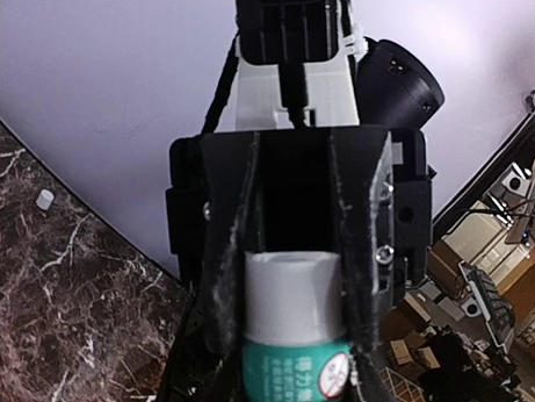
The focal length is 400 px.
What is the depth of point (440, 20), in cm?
66.4
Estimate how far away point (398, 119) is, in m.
0.216
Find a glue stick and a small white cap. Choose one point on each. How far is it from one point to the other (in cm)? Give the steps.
Glue stick: pixel (295, 347), depth ≈ 7.0 cm
Small white cap: pixel (293, 288), depth ≈ 7.2 cm
Gap in the image plane ≈ 1.2 cm
Depth gap = 7.2 - 7.0 = 0.2 cm
Straight-line distance = √(gap in the image plane² + depth gap²) = √(1.2² + 0.2²) = 1.2 cm
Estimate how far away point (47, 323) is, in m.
0.403
